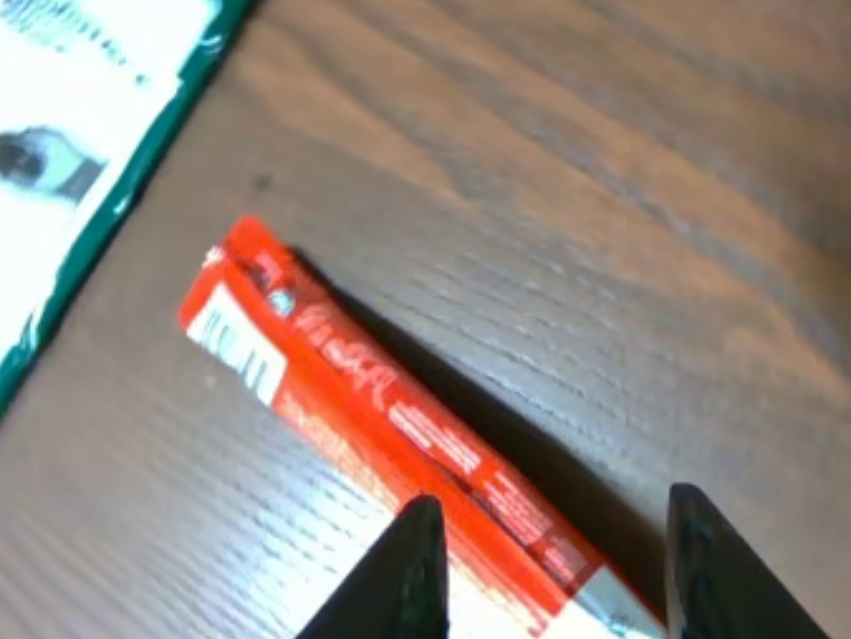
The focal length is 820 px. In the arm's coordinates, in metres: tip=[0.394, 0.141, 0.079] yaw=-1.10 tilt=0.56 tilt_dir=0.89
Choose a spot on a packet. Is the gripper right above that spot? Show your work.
Packet: at (261, 316)
Where the gripper would land: (638, 453)
Offset right in the image ~ -0.089 m
Offset up in the image ~ 0.030 m
Image right, in the arm's axes = (cos(yaw), sin(yaw)) = (cos(-1.10), sin(-1.10)) = (0.454, -0.891)
Image up, in the arm's axes = (-sin(yaw), cos(yaw)) = (0.891, 0.454)
Move = offset right * image right + offset up * image up = -0.089 * (0.454, -0.891) + 0.030 * (0.891, 0.454) = (-0.014, 0.093) m
New position = tip + move = (0.394, 0.141) + (-0.014, 0.093) = (0.380, 0.234) m
Length of the move = sqrt((-0.014)**2 + 0.093**2) = 0.094 m
Lined up (within 0.02 m)? 0.094 >= 0.02, so no
